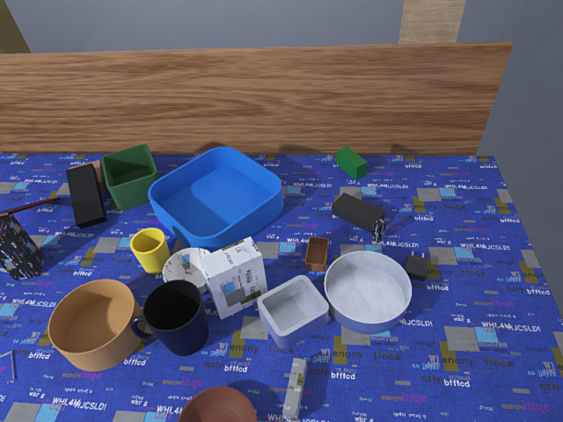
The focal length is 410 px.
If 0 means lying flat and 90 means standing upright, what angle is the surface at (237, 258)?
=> 1 degree.
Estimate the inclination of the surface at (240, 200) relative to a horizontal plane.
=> 0 degrees.
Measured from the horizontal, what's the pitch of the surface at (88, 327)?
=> 0 degrees.
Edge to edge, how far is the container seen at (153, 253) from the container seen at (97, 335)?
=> 2.3 in.
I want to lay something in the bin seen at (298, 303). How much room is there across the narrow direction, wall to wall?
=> 2.7 in.
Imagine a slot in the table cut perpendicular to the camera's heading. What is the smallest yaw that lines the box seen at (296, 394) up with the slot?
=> 77 degrees.
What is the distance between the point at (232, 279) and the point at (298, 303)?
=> 5.3 in.
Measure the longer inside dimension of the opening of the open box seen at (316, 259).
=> 2.5 in.
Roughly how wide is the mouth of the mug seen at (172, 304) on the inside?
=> 3.4 in.
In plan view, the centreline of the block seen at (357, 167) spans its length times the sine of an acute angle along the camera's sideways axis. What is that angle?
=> 27 degrees.
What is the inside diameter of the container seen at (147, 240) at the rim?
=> 2.2 in.
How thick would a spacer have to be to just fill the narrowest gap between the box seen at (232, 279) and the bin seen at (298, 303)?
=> 0.6 in.
